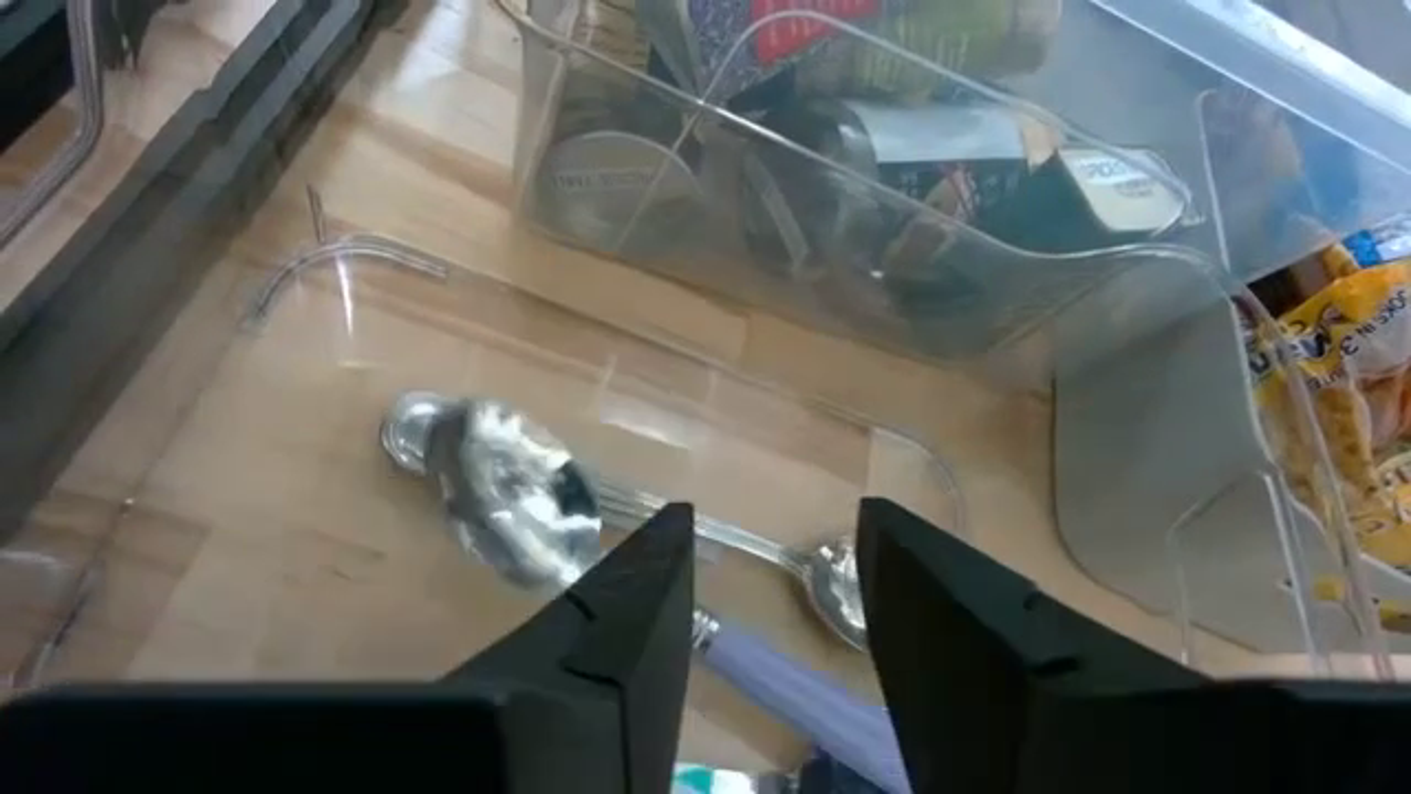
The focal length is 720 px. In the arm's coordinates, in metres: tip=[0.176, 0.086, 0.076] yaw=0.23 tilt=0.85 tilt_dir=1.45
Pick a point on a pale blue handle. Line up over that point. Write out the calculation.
Pale blue handle: pixel (796, 693)
Spot straight below the gripper: (620, 616)
Gap right in the image ≈ 0.045 m
Gap up in the image ≈ -0.019 m
Image right, in the arm's axes = (cos(yaw), sin(yaw)) = (cos(0.23), sin(0.23)) = (0.974, 0.228)
Image up, in the arm's axes = (-sin(yaw), cos(yaw)) = (-0.228, 0.974)
Move = gap right * image right + gap up * image up = 0.045 * (0.974, 0.228) + (-0.019) * (-0.228, 0.974) = (0.048, -0.008) m
Goal = tip + move = (0.176, 0.086) + (0.048, -0.008) = (0.224, 0.078) m
Distance to move = sqrt(0.048^2 + (-0.008)^2) = 0.049 m
Lined up already (within 0.02 m)? 0.049 >= 0.02, so no
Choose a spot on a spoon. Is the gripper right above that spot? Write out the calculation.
Spoon: pixel (512, 481)
Spot straight below the gripper: (620, 616)
Gap right in the image ≈ -0.033 m
Gap up in the image ≈ 0.028 m
Image right, in the arm's axes = (cos(yaw), sin(yaw)) = (cos(0.23), sin(0.23)) = (0.974, 0.228)
Image up, in the arm's axes = (-sin(yaw), cos(yaw)) = (-0.228, 0.974)
Move = gap right * image right + gap up * image up = -0.033 * (0.974, 0.228) + 0.028 * (-0.228, 0.974) = (-0.039, 0.020) m
Goal = tip + move = (0.176, 0.086) + (-0.039, 0.020) = (0.137, 0.106) m
Distance to move = sqrt((-0.039)^2 + 0.020^2) = 0.044 m
Lined up (within 0.02 m)? 0.044 >= 0.02, so no
